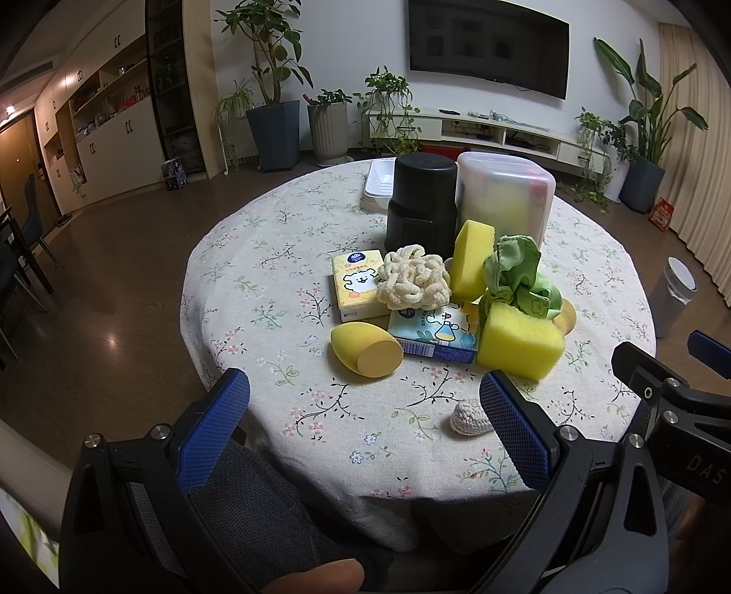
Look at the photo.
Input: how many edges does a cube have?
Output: twelve edges
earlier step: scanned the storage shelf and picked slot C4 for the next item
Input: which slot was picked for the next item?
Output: slot C4
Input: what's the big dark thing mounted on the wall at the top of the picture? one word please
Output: tv
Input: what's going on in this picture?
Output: gripper jaws are in front of a round table with a floral cloth, holding sponges, small packs and containers, in a room with potted plants.
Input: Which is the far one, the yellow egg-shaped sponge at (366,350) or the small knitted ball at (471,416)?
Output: The farther one is the yellow egg-shaped sponge.
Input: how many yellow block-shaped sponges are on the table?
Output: two of them
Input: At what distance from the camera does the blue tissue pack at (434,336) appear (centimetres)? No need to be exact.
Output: Somewhere near 21 cm.
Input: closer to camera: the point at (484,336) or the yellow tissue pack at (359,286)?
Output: That would be the point at (484,336).
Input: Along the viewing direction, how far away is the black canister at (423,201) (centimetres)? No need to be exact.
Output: The camera is 27 cm from the black canister at (423,201).
